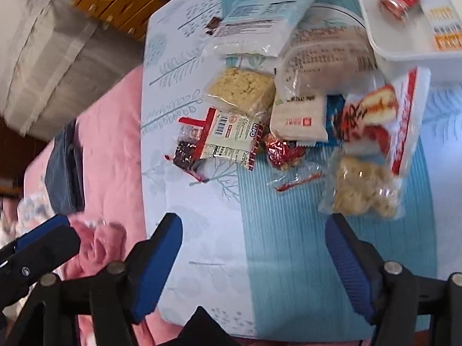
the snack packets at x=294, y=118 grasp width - 60 mm
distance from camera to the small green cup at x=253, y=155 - small green cup not found
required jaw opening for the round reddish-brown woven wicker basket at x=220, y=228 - not in frame
